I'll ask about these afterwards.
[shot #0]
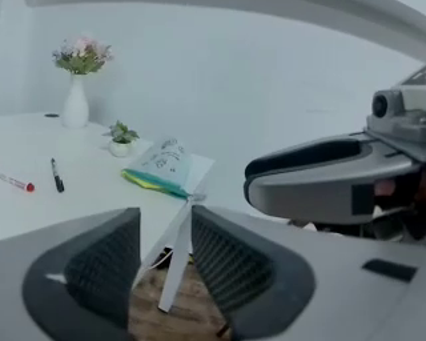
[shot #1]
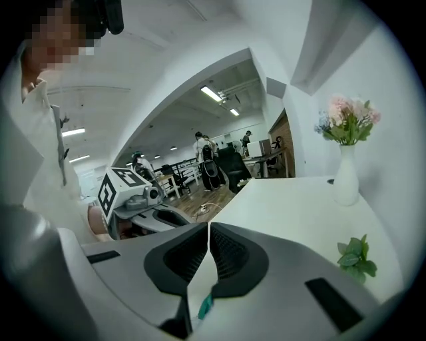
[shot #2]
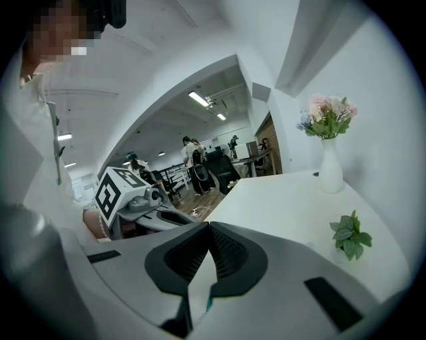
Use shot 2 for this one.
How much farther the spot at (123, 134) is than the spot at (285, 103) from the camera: 117.1 cm.
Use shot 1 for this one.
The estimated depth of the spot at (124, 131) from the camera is 237.2 cm.
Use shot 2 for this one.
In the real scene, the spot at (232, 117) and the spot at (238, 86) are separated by 159.1 cm, point to point.
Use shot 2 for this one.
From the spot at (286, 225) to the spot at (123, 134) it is 304.9 cm.
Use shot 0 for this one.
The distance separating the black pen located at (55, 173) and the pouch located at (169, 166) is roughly 24.8 cm.
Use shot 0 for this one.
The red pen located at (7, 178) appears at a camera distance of 26.6 cm.
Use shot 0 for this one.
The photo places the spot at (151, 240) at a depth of 29.3 cm.
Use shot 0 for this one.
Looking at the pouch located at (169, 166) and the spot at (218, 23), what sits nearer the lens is the pouch located at (169, 166).
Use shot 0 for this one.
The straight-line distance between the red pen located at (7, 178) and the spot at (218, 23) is 87.9 cm.
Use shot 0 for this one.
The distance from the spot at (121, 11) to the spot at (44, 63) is 56.8 cm.
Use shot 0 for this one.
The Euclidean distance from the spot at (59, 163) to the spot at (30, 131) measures 27.1 cm.
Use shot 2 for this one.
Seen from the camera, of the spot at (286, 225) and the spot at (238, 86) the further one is the spot at (238, 86).
